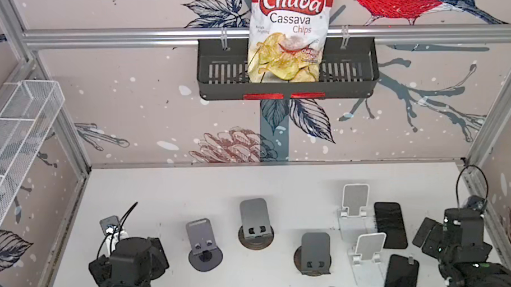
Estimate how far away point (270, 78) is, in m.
0.887
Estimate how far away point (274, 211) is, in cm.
112.4
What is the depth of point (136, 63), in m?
1.024
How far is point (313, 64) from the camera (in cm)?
89.8
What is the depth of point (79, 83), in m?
1.074
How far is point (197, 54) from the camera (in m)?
0.907
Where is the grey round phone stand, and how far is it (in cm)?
(206, 255), 102.0 cm
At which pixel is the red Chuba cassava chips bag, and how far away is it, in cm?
(286, 42), 87.4 cm
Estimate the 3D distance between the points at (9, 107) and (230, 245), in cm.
58.5
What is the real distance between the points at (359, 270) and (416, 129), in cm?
48.6
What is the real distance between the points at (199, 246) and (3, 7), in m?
0.674
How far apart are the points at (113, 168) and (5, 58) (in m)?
0.417
